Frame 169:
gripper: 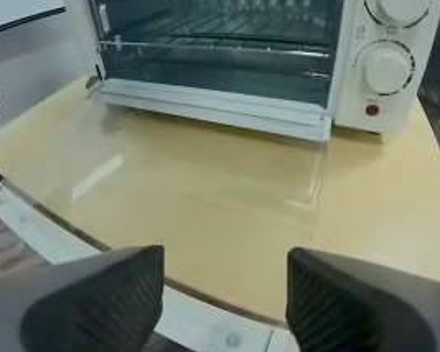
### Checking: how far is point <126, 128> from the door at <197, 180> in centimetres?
13.5 cm

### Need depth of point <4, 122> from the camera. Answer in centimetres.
98.1 cm

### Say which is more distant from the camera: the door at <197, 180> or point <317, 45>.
point <317, 45>

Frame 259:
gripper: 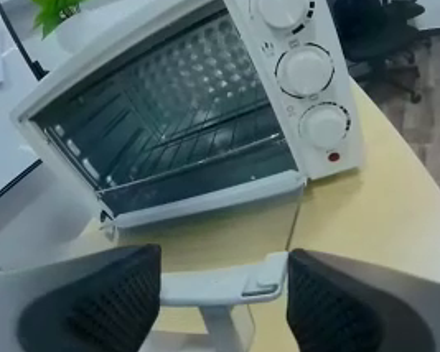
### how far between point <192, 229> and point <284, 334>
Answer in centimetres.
19.3 cm

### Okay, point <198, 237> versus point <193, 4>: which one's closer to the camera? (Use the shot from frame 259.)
point <193, 4>

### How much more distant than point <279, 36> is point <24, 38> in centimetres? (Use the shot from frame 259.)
68.8 cm

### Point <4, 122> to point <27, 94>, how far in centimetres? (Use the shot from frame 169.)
18.7 cm

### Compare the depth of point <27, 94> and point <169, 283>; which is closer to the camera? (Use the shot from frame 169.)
point <169, 283>

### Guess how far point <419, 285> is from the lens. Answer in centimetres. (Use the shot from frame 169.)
6.7 cm

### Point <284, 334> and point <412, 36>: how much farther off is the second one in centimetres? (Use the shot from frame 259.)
100.2 cm

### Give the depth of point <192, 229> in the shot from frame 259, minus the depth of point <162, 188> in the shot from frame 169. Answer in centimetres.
12.8 cm

